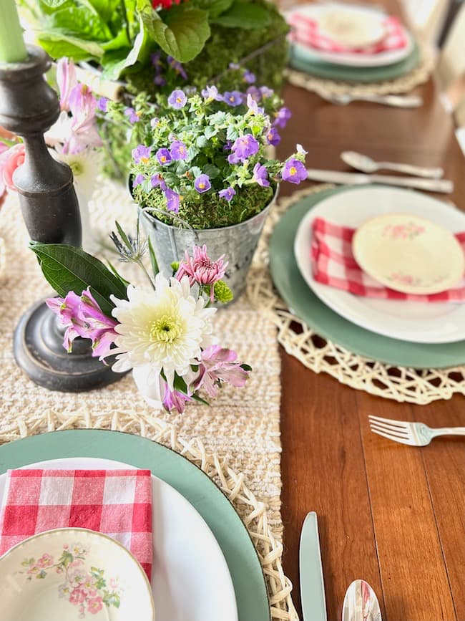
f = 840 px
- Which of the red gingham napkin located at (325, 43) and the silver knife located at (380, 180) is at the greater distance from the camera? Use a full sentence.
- Of the pair the red gingham napkin located at (325, 43) and the silver knife located at (380, 180), the one farther out is the red gingham napkin.
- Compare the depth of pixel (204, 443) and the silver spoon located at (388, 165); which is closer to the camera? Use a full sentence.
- Weighing pixel (204, 443) against the silver spoon located at (388, 165) for camera distance, the nearer is pixel (204, 443).
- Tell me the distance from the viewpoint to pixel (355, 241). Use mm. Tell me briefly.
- The camera is separated from pixel (355, 241) by 1280 millimeters.
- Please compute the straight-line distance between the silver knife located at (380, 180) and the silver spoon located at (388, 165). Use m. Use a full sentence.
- From the silver knife located at (380, 180) to the silver spoon located at (388, 165) it is 0.049 meters.
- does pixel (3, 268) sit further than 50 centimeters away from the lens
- Yes
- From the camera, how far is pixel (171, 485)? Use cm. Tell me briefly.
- Pixel (171, 485) is at a depth of 103.8 centimeters.
